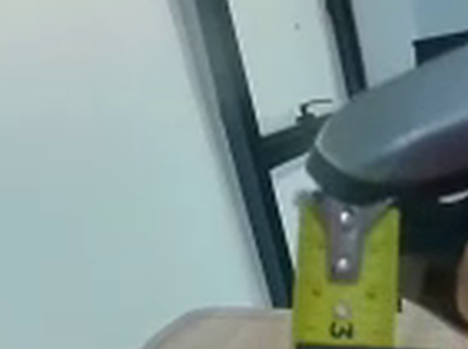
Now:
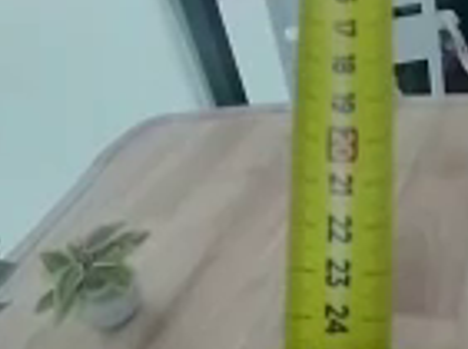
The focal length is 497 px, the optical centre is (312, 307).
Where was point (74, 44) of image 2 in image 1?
[138, 221]
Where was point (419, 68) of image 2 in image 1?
hidden
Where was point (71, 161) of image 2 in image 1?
[123, 329]
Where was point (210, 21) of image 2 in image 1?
[267, 212]
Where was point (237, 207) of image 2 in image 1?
out of view
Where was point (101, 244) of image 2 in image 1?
out of view
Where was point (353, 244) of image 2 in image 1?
moved
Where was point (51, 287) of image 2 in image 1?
out of view
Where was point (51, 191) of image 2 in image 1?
out of view
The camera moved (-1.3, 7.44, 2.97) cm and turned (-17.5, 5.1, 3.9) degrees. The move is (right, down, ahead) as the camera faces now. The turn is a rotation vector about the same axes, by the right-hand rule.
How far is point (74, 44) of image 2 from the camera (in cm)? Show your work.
Match in image 1: (138, 221)
Lens distortion: too large to triangulate
Depth ≈ 96.9 cm
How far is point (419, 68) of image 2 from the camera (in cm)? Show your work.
Match in image 1: hidden, so can't triangulate
Depth ≈ 108.3 cm
